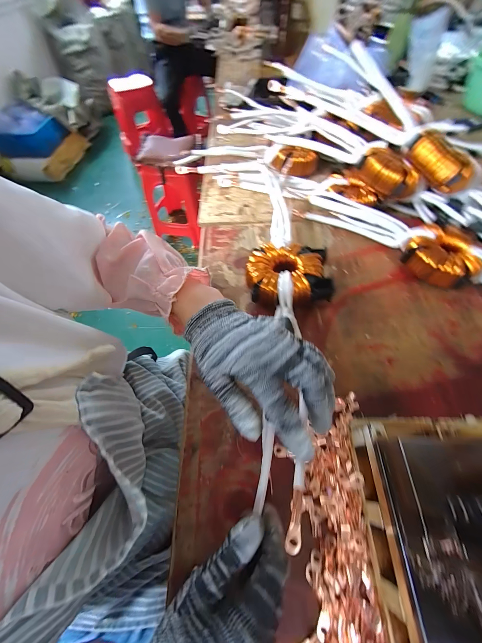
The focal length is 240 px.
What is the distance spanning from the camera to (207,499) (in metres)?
0.26

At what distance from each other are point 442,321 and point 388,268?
0.12m

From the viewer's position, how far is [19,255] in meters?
0.17

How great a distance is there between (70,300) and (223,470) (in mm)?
237

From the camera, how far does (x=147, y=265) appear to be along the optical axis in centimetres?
25.4

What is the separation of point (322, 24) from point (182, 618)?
5.001 ft

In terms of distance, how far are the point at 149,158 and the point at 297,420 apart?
1494 mm

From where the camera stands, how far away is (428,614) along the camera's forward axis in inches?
6.50

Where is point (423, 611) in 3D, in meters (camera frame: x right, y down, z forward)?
(0.131, 0.208, 0.166)

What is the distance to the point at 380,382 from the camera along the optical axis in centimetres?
32.5

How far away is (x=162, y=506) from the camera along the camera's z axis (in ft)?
1.02

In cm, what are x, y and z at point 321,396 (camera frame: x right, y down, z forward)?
(6.2, 5.9, 18.3)

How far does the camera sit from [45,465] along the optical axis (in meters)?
0.15

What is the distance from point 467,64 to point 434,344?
4.062 feet

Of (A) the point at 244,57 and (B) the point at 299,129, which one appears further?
(A) the point at 244,57

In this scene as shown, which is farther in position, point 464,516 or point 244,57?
point 244,57

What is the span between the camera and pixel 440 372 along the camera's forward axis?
0.33m

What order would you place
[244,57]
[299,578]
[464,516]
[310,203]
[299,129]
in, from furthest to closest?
1. [244,57]
2. [299,129]
3. [310,203]
4. [299,578]
5. [464,516]

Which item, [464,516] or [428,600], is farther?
[428,600]

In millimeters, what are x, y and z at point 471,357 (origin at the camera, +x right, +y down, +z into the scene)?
(333, 53, 339)

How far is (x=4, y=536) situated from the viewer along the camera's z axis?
0.14 m

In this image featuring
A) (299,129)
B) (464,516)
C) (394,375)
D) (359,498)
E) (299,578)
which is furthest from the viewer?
(299,129)

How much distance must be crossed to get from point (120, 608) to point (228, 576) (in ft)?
0.97
